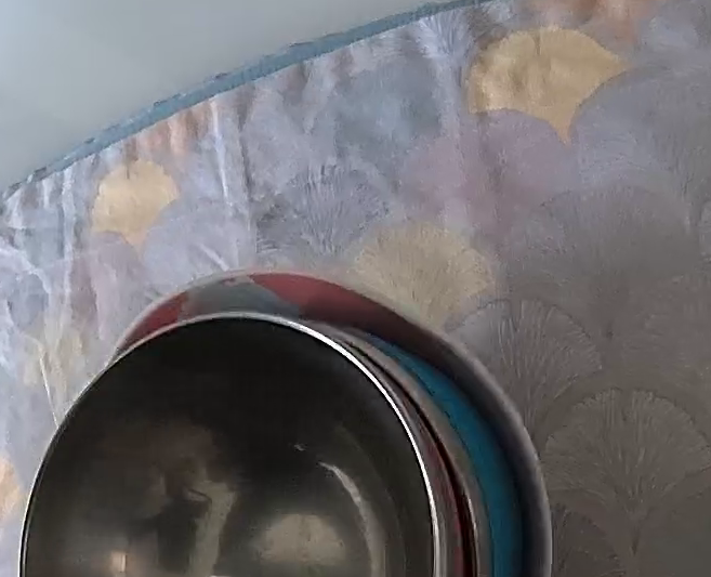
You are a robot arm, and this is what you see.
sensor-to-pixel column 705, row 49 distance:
203 mm
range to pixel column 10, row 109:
406 mm
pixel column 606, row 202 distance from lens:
206 mm
